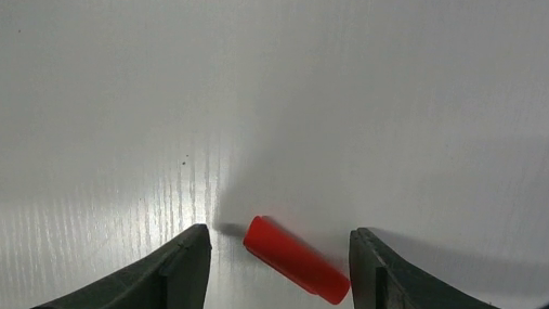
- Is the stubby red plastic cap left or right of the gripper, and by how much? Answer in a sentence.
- To line the gripper up with the stubby red plastic cap, it needs to move 0.3 cm to the right.
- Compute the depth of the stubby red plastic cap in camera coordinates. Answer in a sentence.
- The distance from the camera to the stubby red plastic cap is 14.9 cm.
